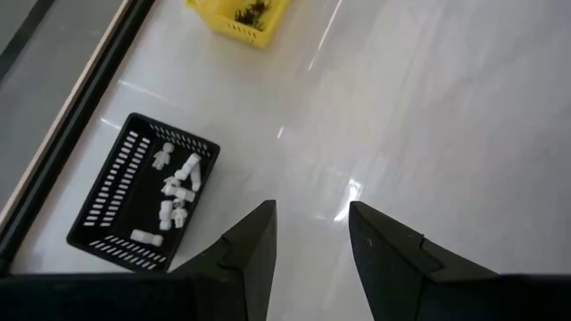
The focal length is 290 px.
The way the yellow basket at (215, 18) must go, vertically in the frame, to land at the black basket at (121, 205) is down.
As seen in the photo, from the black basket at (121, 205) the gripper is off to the right.
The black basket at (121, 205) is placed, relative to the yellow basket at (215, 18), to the left in this shot.
